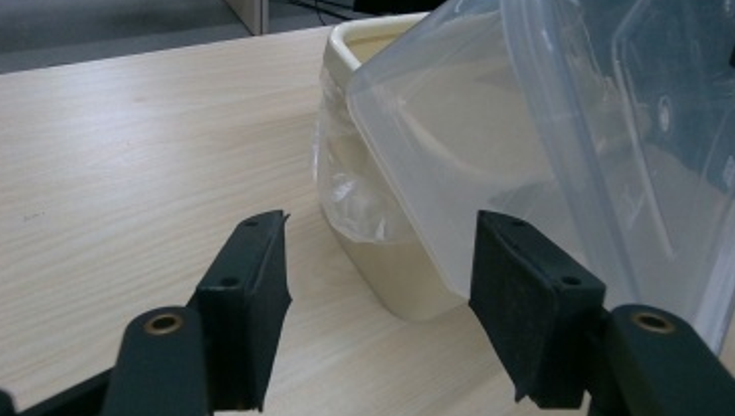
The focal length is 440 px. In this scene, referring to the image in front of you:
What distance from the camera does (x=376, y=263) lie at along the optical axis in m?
0.31

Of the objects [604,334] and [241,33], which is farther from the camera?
[241,33]

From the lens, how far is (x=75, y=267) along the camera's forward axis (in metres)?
0.30

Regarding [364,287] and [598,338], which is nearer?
[598,338]

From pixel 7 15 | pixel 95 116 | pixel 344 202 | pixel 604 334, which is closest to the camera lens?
pixel 604 334

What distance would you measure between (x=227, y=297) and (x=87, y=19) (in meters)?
2.12

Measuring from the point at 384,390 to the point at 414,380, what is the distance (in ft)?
0.07

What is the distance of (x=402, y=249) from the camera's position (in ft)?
0.90

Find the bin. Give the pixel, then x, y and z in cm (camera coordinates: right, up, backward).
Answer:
(396, 277), at (1.9, -4.7, -29.5)

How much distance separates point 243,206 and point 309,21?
1.74 metres

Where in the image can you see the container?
(568, 124)

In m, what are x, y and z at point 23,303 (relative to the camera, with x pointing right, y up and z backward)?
(-0.227, -0.063, -0.275)

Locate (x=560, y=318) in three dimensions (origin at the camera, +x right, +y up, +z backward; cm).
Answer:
(3.0, -1.7, -7.0)

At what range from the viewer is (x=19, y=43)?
1.53 metres

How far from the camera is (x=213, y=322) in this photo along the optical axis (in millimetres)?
73

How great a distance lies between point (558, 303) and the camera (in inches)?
2.73

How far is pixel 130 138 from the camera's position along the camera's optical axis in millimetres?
393

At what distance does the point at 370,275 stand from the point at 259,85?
0.892 feet

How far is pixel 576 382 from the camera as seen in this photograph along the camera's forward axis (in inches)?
2.90
